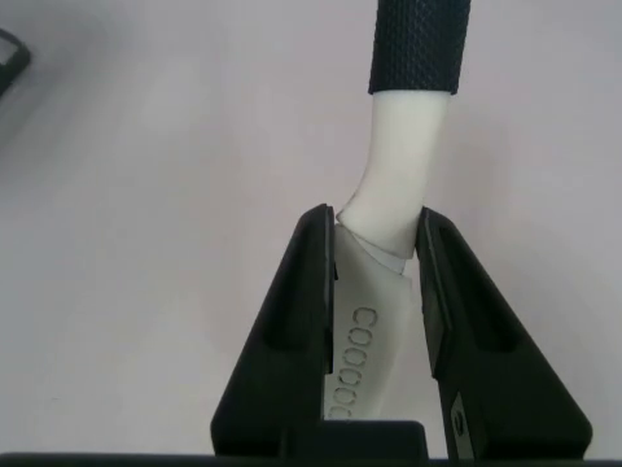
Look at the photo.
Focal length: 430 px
### How far is pixel (620,148) to pixel (267,166) in cm? Round it. Spell it out.
Twenty-seven centimetres

### How far is pixel (74,239) to pixel (30,103) in cm? Round it. Spell it out.
Ten centimetres

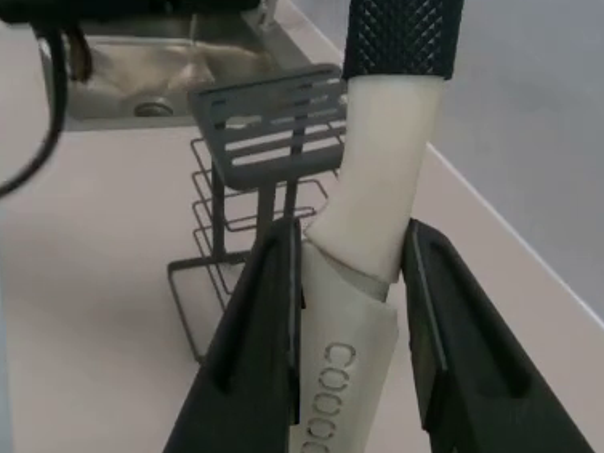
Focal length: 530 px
### How far is pixel (318,447) to pixel (495,210) in cm? Round it. Spell it out.
Sixty-five centimetres

### How far is pixel (497,215) to pixel (535,63) in cm? Round it. Spell it out.
Nineteen centimetres

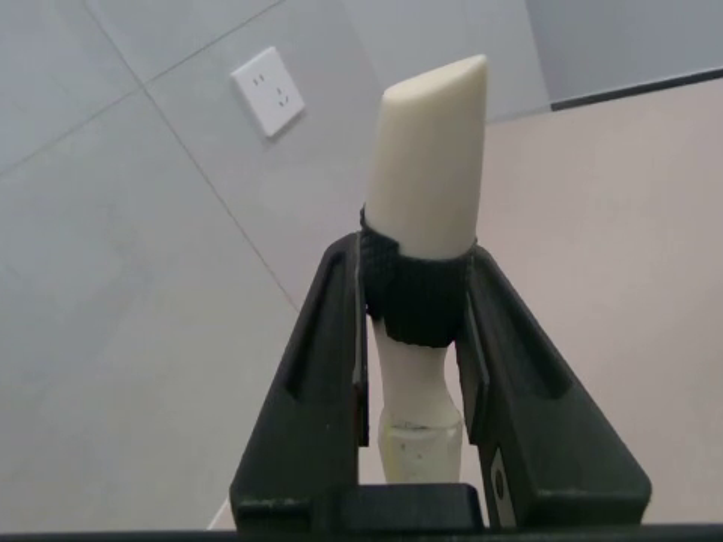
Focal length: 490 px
### How far is pixel (708,468) to pixel (201,375) in cm? Round it. Spell it out.
Forty-nine centimetres

### How far is pixel (509,264) to pixel (294,243) in cm? Round it. Spell it out.
Twenty-nine centimetres

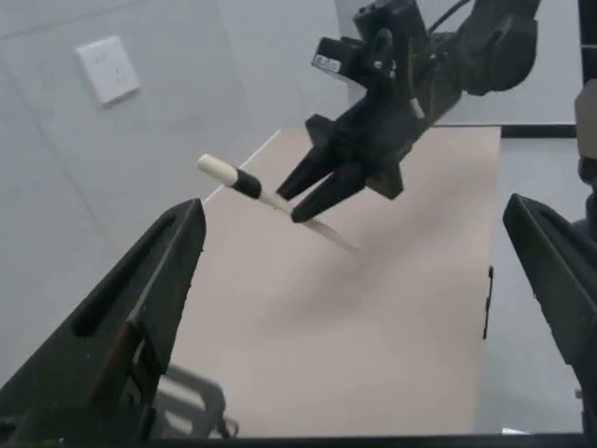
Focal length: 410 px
### How far is pixel (25,32) to pixel (485,249) in cm? Round it. Spell it out.
Seventy-three centimetres

### How far is pixel (455,417) to pixel (341,135) in cm? Round it. Spell it out.
Thirty-two centimetres

